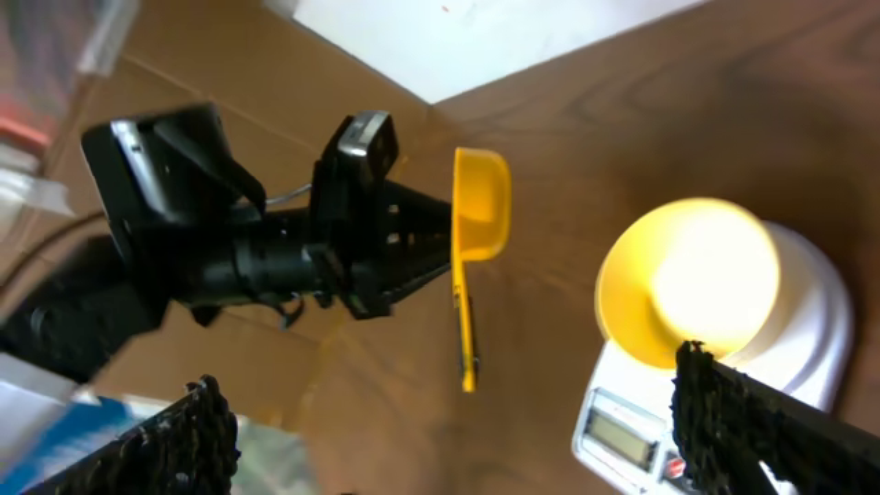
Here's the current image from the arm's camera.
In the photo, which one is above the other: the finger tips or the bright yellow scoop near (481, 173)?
The bright yellow scoop near (481, 173)
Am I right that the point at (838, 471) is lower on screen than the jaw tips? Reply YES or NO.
YES
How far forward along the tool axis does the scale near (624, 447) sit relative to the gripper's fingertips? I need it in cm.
17.8 cm
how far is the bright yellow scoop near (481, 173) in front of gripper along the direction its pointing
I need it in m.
0.149 m
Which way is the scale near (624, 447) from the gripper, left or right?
Right
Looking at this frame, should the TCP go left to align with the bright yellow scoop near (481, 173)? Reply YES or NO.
NO
